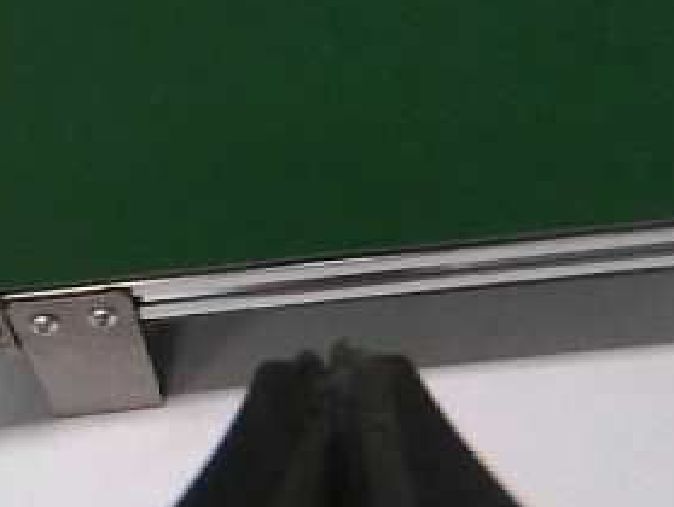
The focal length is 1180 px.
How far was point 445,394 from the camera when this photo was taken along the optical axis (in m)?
0.372

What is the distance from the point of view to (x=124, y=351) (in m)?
0.340

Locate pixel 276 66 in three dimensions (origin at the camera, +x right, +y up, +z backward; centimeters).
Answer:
(-1.8, 5.7, -35.5)

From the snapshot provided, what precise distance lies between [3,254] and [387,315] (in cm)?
12.8

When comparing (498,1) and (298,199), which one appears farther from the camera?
(498,1)

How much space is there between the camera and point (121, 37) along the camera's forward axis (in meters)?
0.364

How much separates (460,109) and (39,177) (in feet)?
0.401

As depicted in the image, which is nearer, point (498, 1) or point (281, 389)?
point (281, 389)

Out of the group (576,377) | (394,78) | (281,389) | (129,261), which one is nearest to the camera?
(281,389)

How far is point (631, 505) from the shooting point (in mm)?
351

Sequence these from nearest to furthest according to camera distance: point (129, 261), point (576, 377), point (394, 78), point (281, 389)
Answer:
point (281, 389) < point (129, 261) < point (394, 78) < point (576, 377)

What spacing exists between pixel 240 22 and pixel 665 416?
17.7 centimetres

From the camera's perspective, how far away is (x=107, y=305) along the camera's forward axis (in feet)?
1.046

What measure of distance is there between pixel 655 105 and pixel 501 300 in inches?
3.33

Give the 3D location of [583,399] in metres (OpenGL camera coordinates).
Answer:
(0.076, -0.045, -0.370)

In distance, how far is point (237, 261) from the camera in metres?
0.318

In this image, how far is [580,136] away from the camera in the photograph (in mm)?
336

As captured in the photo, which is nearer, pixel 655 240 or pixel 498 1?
pixel 655 240

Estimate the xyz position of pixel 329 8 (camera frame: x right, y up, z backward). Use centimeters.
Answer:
(-0.2, 7.7, -36.7)

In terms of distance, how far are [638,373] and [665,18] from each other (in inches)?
4.33

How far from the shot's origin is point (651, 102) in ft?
1.124

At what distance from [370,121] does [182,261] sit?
7.0 centimetres

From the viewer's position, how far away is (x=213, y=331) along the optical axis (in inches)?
15.16
